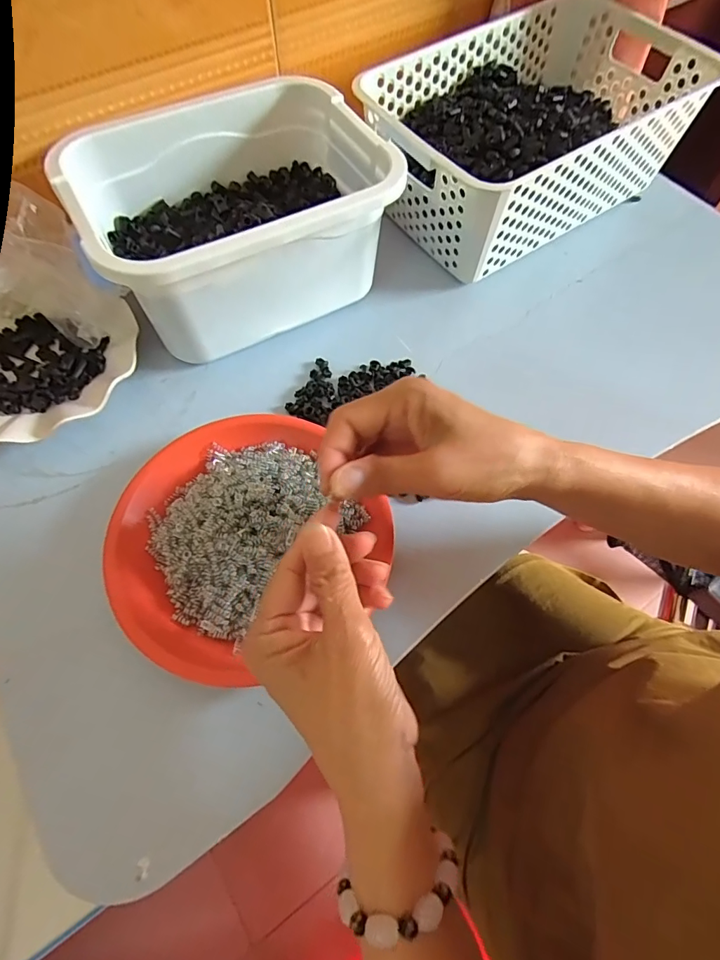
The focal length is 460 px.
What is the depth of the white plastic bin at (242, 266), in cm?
42.3
